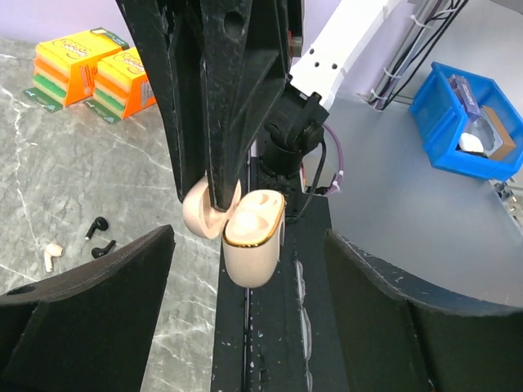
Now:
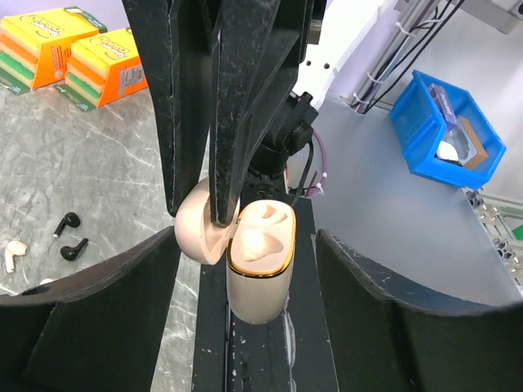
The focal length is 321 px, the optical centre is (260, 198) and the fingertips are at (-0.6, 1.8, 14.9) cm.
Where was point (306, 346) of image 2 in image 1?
[322, 340]
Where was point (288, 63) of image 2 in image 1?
[275, 74]
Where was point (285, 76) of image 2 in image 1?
[273, 85]
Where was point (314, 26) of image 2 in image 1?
[295, 42]
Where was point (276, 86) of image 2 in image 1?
[266, 94]
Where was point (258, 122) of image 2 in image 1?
[251, 125]
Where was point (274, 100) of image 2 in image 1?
[264, 106]
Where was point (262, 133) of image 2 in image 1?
[255, 134]
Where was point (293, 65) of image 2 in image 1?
[279, 76]
